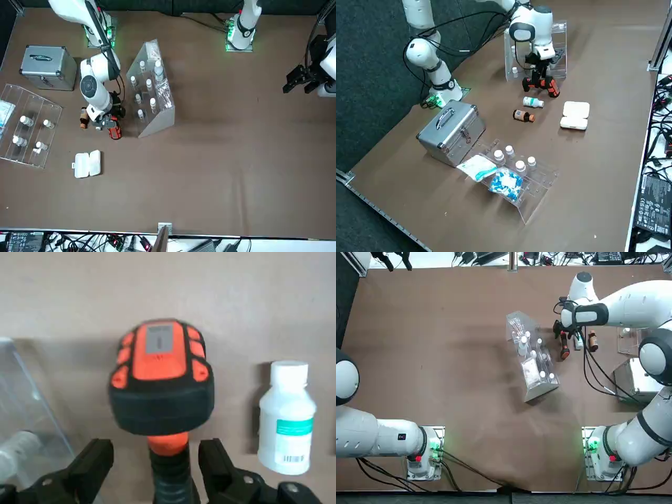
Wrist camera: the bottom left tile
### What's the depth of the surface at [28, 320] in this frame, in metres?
~0.192 metres

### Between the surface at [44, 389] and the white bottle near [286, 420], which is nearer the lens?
The white bottle near [286, 420]

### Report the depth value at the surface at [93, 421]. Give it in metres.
~0.219 metres

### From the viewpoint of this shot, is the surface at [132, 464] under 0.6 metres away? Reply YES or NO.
YES

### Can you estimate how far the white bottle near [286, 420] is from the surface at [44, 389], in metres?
~0.235 metres

